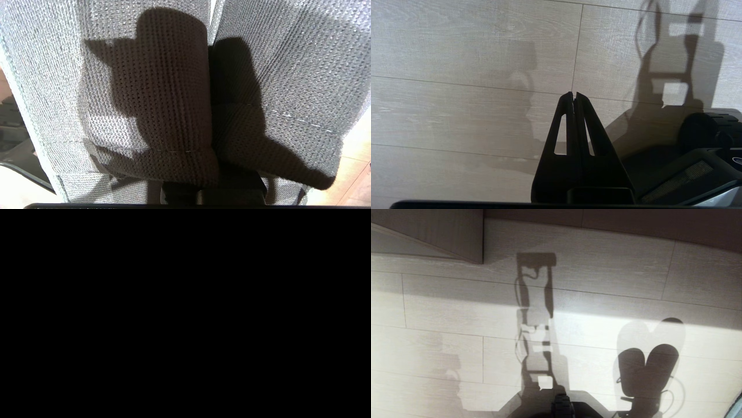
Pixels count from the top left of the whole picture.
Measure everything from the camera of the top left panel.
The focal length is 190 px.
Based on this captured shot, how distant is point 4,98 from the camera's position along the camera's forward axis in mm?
445

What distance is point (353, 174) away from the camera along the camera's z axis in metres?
0.527

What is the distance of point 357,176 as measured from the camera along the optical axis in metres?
0.531

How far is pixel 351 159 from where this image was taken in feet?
1.666
